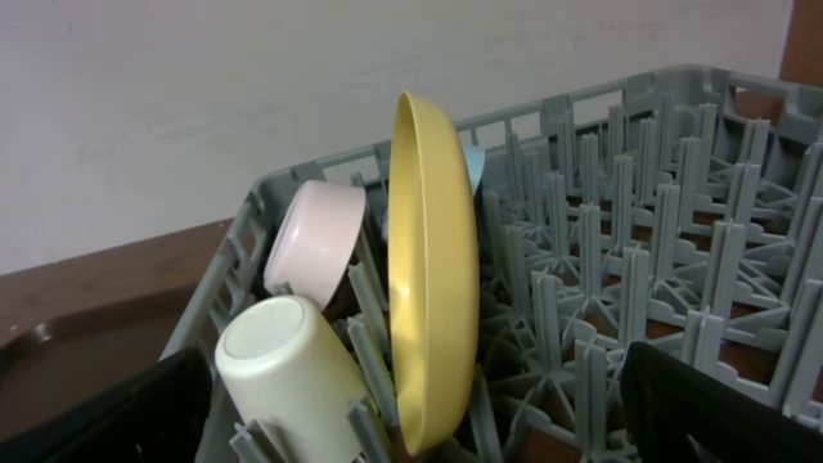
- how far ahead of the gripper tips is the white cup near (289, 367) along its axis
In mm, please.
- About 83mm.
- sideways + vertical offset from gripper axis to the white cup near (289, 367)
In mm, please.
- Left by 57mm, down by 73mm.
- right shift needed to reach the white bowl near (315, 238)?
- No.
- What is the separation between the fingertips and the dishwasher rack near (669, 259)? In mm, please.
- About 282mm.
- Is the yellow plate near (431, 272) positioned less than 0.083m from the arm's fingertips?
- Yes.
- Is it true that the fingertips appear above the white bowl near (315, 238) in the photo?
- No.
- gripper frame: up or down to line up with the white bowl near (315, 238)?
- Down.
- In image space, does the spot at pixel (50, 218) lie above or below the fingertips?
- Above.
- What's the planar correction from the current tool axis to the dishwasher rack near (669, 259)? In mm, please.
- Right by 189mm, down by 74mm.
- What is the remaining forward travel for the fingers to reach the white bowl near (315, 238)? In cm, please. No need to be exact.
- About 20cm.
